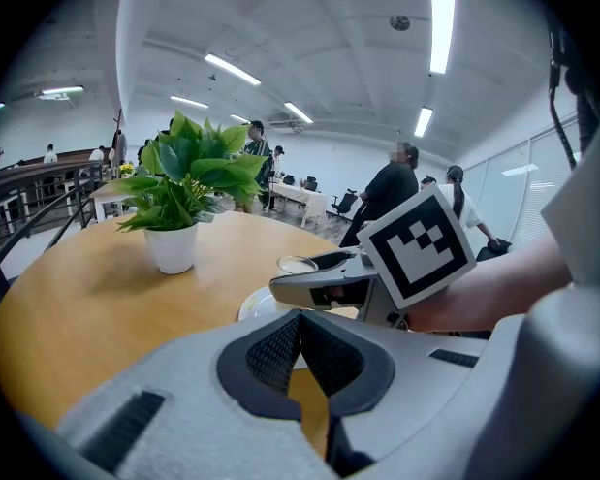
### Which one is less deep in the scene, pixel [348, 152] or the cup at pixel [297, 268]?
The cup at pixel [297, 268], it seems.

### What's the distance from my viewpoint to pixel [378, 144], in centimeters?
It's 379.3 cm away.

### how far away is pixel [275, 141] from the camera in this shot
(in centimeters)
Pixel [275, 141] sits about 521.2 cm away.

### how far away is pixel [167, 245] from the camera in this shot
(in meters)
Roughly 0.197 m from the viewpoint.

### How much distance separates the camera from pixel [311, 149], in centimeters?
Around 480.1 cm.

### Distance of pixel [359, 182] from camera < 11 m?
yes

